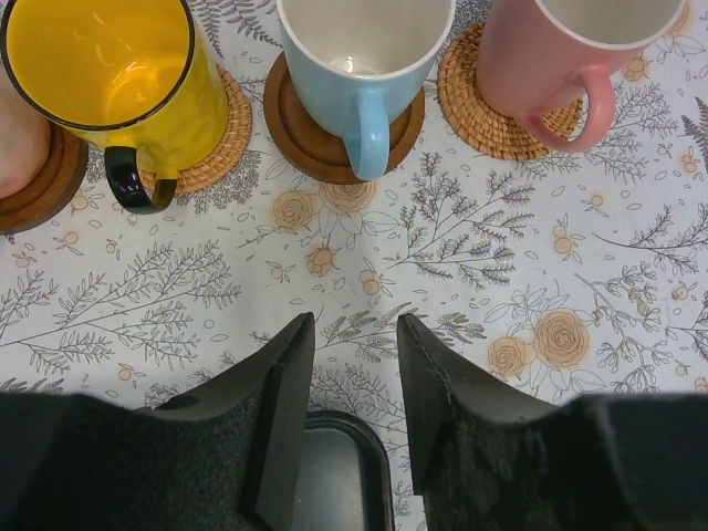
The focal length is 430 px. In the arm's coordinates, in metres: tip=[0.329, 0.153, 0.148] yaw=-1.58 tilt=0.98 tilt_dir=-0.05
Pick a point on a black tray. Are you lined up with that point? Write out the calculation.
Black tray: at (343, 492)
Going straight down, the gripper lands at: (347, 321)
Offset right in the picture ≈ -0.003 m
Offset up in the picture ≈ -0.109 m
Picture right, in the arm's axes = (cos(yaw), sin(yaw)) = (cos(-1.58), sin(-1.58)) = (-0.009, -1.000)
Picture up, in the arm's axes = (-sin(yaw), cos(yaw)) = (1.000, -0.009)
Move = offset right * picture right + offset up * picture up = -0.003 * (-0.009, -1.000) + (-0.109) * (1.000, -0.009) = (-0.109, 0.004) m
Target = tip + move = (0.329, 0.153) + (-0.109, 0.004) = (0.220, 0.157) m
Length of the move = sqrt((-0.109)^2 + 0.004^2) = 0.109 m
Lined up (within 0.02 m)? 0.109 >= 0.02, so no
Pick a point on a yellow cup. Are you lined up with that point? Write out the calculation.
Yellow cup: at (122, 72)
Going straight down, the gripper lands at: (347, 321)
Offset right in the picture ≈ -0.144 m
Offset up in the picture ≈ 0.159 m
Picture right, in the arm's axes = (cos(yaw), sin(yaw)) = (cos(-1.58), sin(-1.58)) = (-0.009, -1.000)
Picture up, in the arm's axes = (-sin(yaw), cos(yaw)) = (1.000, -0.009)
Move = offset right * picture right + offset up * picture up = -0.144 * (-0.009, -1.000) + 0.159 * (1.000, -0.009) = (0.160, 0.143) m
Target = tip + move = (0.329, 0.153) + (0.160, 0.143) = (0.489, 0.296) m
Length of the move = sqrt(0.160^2 + 0.143^2) = 0.215 m
Lined up (within 0.02 m)? 0.215 >= 0.02, so no
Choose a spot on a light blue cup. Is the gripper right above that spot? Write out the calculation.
Light blue cup: at (360, 55)
Going straight down, the gripper lands at: (347, 321)
Offset right in the picture ≈ 0.007 m
Offset up in the picture ≈ 0.174 m
Picture right, in the arm's axes = (cos(yaw), sin(yaw)) = (cos(-1.58), sin(-1.58)) = (-0.009, -1.000)
Picture up, in the arm's axes = (-sin(yaw), cos(yaw)) = (1.000, -0.009)
Move = offset right * picture right + offset up * picture up = 0.007 * (-0.009, -1.000) + 0.174 * (1.000, -0.009) = (0.174, -0.009) m
Target = tip + move = (0.329, 0.153) + (0.174, -0.009) = (0.503, 0.144) m
Length of the move = sqrt(0.174^2 + (-0.009)^2) = 0.174 m
Lined up (within 0.02 m)? 0.174 >= 0.02, so no
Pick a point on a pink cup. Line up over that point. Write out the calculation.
Pink cup: at (549, 52)
Going straight down, the gripper lands at: (347, 321)
Offset right in the picture ≈ 0.099 m
Offset up in the picture ≈ 0.134 m
Picture right, in the arm's axes = (cos(yaw), sin(yaw)) = (cos(-1.58), sin(-1.58)) = (-0.009, -1.000)
Picture up, in the arm's axes = (-sin(yaw), cos(yaw)) = (1.000, -0.009)
Move = offset right * picture right + offset up * picture up = 0.099 * (-0.009, -1.000) + 0.134 * (1.000, -0.009) = (0.133, -0.100) m
Target = tip + move = (0.329, 0.153) + (0.133, -0.100) = (0.462, 0.053) m
Length of the move = sqrt(0.133^2 + (-0.100)^2) = 0.166 m
Lined up before moving (within 0.02 m)? 0.166 >= 0.02, so no
